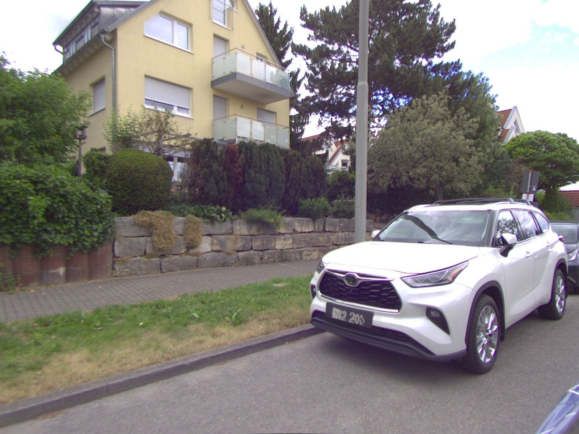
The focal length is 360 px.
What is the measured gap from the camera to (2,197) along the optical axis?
597cm

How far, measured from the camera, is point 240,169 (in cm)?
975

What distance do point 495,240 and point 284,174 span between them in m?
7.07

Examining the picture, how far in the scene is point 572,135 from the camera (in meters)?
30.6

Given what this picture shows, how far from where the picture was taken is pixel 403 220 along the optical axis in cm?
537

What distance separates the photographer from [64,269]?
6.87 m

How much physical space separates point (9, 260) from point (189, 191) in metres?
3.88

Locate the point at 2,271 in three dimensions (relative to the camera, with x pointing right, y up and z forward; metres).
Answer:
(-4.92, -0.90, 6.20)

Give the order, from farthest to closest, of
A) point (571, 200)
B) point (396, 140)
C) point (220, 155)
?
point (571, 200) → point (396, 140) → point (220, 155)

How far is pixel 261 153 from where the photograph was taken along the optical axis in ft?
32.8

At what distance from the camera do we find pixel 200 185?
29.8 ft

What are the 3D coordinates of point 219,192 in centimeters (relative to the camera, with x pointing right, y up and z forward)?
(-183, 61, 942)

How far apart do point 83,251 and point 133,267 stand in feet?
3.32

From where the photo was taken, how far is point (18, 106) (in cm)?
771

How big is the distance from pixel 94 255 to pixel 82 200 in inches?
42.7

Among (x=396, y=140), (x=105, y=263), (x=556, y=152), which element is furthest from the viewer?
(x=556, y=152)

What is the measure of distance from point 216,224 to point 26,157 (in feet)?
14.4

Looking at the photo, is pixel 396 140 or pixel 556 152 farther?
pixel 556 152

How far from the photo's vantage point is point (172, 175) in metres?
8.97

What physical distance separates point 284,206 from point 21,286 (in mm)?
6730

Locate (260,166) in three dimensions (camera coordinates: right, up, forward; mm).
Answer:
(-818, 1327, 9834)

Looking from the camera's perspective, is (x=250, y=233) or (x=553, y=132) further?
(x=553, y=132)

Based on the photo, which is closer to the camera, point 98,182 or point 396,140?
point 98,182
